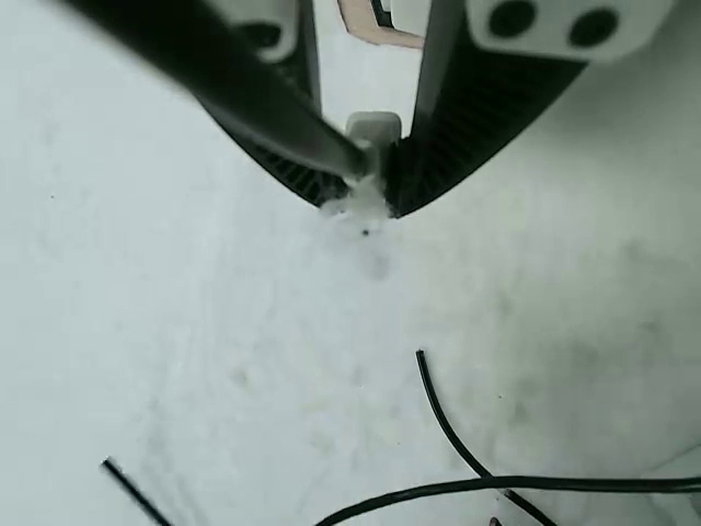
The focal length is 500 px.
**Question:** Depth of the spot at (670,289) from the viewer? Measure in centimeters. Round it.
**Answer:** 23

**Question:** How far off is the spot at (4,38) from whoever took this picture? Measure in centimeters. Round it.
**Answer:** 27

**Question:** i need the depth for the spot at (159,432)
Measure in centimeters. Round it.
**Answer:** 26

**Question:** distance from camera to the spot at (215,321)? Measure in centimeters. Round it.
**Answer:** 26

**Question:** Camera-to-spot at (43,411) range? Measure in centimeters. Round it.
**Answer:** 27

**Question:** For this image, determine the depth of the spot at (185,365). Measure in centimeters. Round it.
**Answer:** 26

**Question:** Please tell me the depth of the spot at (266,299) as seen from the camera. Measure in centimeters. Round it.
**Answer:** 25

